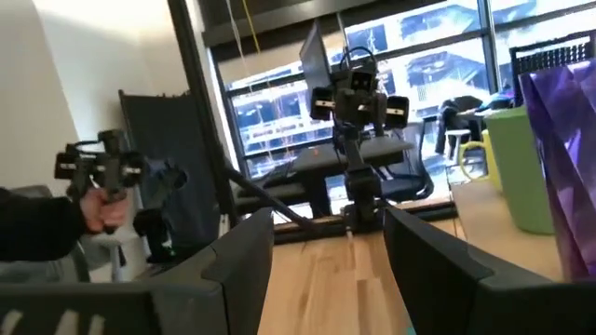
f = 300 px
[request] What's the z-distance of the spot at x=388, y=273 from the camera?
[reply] Roughly 22.4 in.
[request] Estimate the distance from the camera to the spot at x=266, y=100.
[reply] Roughly 155.5 in.
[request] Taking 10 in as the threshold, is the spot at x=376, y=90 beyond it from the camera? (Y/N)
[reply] Y.
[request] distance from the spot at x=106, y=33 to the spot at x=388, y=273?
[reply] Roughly 152.9 in.
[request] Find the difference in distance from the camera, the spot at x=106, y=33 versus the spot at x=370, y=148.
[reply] Roughly 79.9 in.
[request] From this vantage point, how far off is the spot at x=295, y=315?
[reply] Roughly 19.8 in.
